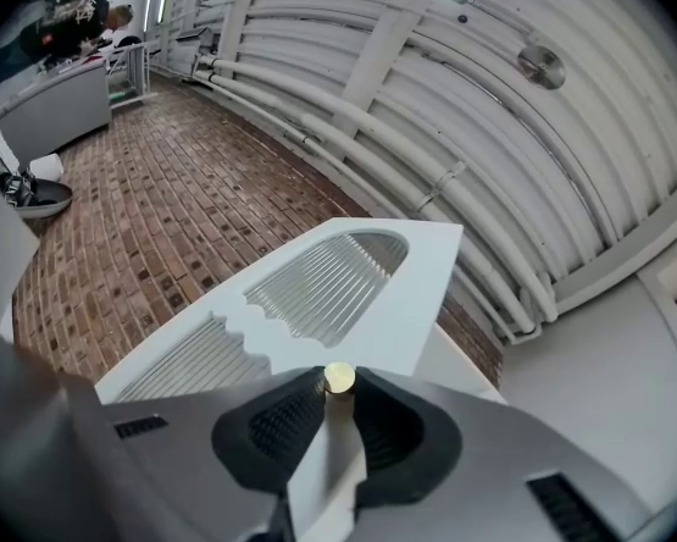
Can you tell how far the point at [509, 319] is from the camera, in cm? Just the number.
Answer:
87.1
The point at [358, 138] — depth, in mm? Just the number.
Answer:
1227
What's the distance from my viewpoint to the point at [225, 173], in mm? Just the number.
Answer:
844
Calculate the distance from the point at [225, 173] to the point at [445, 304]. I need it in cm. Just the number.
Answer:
143.8
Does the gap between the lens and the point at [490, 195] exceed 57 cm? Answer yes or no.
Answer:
Yes.
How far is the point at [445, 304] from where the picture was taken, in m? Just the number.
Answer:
0.978
